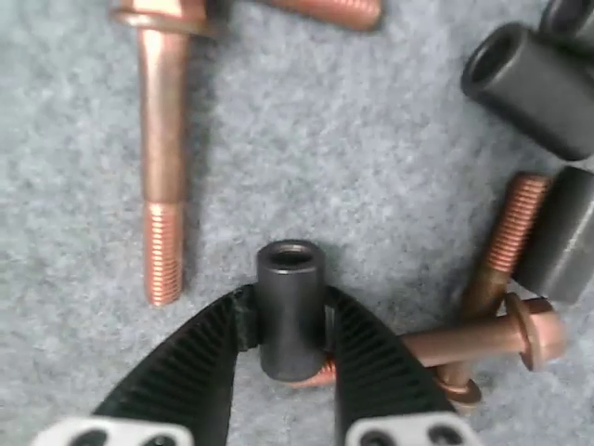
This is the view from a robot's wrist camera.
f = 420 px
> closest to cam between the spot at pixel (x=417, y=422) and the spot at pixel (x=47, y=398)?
the spot at pixel (x=417, y=422)
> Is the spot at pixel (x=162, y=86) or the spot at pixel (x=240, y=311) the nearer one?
the spot at pixel (x=162, y=86)
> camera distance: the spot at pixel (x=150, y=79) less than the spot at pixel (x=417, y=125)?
yes
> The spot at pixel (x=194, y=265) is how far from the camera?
approximately 4.5 inches
